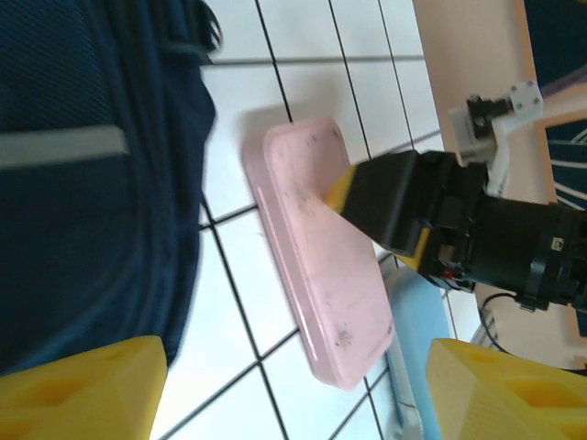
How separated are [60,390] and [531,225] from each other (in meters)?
0.218

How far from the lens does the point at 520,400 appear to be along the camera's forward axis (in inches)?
2.46

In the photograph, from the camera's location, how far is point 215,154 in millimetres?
237

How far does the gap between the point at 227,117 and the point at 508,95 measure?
182 millimetres

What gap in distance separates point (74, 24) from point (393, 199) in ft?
0.553

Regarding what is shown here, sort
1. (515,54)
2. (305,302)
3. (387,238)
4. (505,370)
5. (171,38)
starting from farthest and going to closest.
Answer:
(515,54) > (305,302) > (387,238) > (171,38) > (505,370)

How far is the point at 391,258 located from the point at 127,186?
302 millimetres

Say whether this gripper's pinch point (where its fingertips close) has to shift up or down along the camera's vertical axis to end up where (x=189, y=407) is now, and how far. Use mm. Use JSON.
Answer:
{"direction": "down", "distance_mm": 74}

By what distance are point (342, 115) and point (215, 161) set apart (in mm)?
155

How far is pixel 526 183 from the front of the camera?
1.628 feet

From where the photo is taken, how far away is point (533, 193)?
49.6 cm

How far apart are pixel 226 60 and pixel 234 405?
229mm

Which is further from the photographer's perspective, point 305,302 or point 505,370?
point 305,302

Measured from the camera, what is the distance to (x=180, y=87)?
18.6cm

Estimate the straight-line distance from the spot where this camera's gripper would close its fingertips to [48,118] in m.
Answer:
0.107

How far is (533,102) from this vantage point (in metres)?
0.221

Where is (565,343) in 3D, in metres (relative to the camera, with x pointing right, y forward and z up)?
(0.406, 0.533, -0.180)

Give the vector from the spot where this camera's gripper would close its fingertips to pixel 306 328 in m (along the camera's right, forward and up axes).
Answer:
(0.010, 0.170, -0.043)

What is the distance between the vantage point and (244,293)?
0.244 metres

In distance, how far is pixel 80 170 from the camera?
121 mm

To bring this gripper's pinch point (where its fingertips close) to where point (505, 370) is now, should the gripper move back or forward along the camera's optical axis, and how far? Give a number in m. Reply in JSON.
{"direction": "back", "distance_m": 0.021}

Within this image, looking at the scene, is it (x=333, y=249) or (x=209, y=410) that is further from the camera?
(x=333, y=249)

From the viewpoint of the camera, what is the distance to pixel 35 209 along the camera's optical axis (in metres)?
0.113

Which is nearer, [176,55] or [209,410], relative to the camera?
[176,55]

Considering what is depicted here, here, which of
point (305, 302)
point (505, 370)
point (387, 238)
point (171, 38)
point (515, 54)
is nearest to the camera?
point (505, 370)

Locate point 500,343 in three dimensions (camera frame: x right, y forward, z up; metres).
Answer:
(0.345, 0.595, -0.200)

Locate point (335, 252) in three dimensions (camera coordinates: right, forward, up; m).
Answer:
(0.032, 0.269, -0.022)
